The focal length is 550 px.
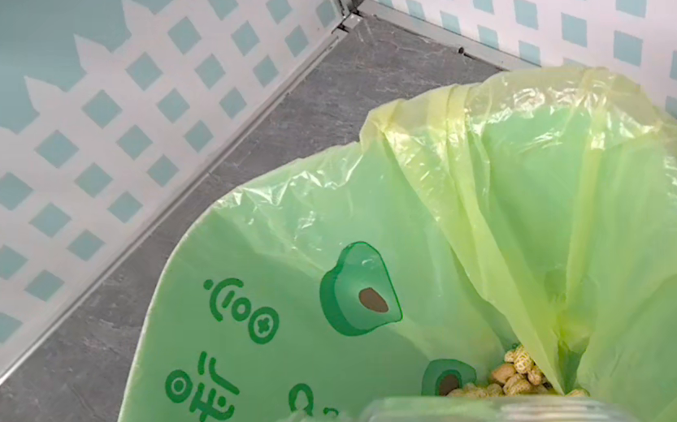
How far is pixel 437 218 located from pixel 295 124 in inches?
18.08

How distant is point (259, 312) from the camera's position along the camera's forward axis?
0.254 metres

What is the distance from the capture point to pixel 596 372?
242 millimetres

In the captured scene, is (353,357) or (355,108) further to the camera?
(355,108)

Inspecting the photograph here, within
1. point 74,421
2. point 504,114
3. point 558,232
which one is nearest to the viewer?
point 504,114

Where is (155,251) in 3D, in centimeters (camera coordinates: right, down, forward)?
(-19.2, 4.5, 65.7)

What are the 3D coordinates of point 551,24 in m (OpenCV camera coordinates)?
(0.225, -0.182, 0.562)

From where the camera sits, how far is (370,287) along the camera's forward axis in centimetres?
26.4

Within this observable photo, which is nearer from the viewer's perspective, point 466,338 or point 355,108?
point 466,338

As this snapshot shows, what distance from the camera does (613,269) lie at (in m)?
0.225

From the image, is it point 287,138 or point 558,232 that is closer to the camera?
point 558,232

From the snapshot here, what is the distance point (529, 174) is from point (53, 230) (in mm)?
618

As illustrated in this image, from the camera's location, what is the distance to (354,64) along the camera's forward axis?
700 millimetres

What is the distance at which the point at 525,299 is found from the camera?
0.863ft

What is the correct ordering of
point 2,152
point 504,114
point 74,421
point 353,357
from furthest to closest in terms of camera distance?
point 2,152 → point 74,421 → point 353,357 → point 504,114

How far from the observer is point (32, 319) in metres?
0.724

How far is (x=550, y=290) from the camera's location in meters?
0.268

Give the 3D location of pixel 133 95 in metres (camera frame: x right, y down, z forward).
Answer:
(-0.221, -0.117, 0.704)

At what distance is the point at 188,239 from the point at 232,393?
6.2 cm

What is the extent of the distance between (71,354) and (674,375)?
598mm

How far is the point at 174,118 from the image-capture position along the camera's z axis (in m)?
0.746

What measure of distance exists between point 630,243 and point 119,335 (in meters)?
0.535

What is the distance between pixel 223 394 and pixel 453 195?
4.88 inches
